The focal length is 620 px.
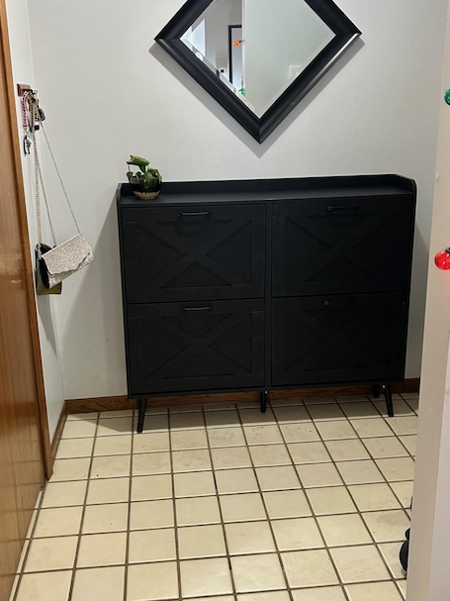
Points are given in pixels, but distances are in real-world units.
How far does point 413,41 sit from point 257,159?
855 millimetres

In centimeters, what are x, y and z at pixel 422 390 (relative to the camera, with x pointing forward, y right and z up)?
(149, 47, -21)

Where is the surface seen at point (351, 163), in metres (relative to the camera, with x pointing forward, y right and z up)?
(2.79, 0.57, 0.62)

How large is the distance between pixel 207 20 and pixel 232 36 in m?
0.12

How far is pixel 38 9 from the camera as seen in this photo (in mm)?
2432

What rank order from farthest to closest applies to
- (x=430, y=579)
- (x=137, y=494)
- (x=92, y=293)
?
(x=92, y=293), (x=137, y=494), (x=430, y=579)

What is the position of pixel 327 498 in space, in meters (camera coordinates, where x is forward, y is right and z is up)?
(2.31, 0.37, -0.72)

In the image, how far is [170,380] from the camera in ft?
8.90

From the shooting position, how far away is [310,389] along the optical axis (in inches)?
119

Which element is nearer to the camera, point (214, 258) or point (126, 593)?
point (126, 593)

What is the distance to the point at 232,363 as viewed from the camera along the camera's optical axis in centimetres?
273

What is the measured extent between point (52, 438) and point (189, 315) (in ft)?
2.50

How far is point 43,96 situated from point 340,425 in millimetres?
1921

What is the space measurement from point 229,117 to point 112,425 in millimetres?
1475

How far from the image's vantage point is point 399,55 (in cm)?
269

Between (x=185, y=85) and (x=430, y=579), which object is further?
(x=185, y=85)

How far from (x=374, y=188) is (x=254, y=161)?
553 mm

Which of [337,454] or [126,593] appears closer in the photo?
[126,593]

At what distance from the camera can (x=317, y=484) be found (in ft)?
7.85

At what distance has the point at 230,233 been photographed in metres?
2.53

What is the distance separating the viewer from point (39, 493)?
233 cm

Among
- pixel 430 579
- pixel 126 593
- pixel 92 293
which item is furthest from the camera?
pixel 92 293

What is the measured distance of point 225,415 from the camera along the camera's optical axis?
2933 millimetres
